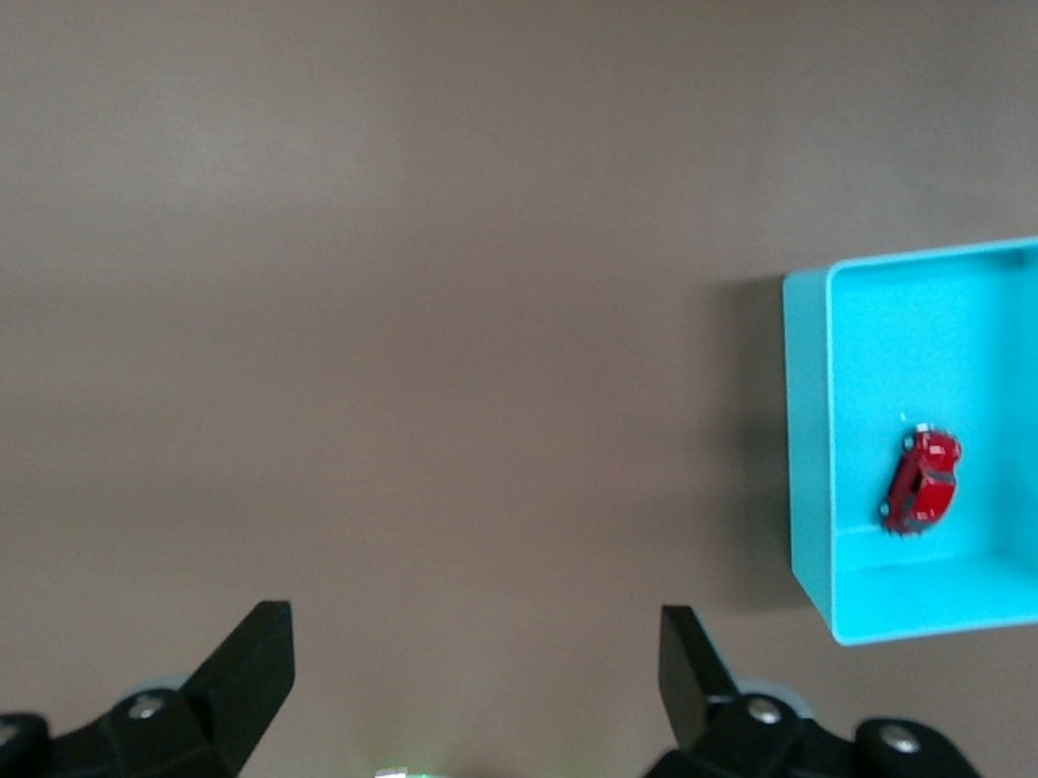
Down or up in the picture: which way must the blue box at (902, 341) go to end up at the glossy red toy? down
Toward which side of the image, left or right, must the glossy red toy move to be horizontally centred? left
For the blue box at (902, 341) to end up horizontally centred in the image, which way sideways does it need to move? left
